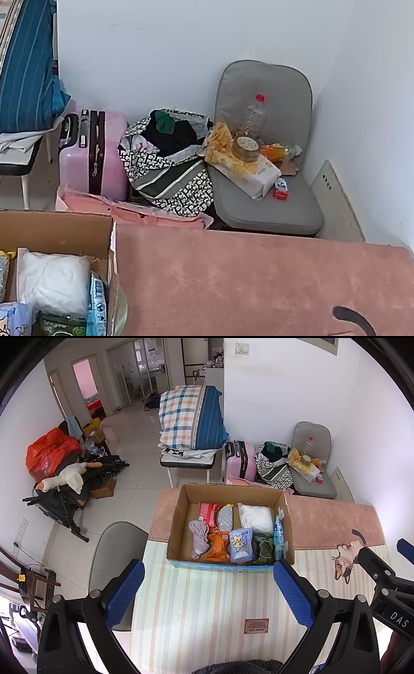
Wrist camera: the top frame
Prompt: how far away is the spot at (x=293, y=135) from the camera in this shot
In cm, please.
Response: 137 cm

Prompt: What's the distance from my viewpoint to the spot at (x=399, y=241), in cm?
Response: 88 cm

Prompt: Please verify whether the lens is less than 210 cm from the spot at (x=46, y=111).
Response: Yes

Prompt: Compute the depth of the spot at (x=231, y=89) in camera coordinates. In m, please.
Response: 1.27 m

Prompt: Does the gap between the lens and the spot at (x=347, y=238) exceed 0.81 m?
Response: Yes

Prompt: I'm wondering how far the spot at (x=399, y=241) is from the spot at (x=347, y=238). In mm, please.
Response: 234 mm

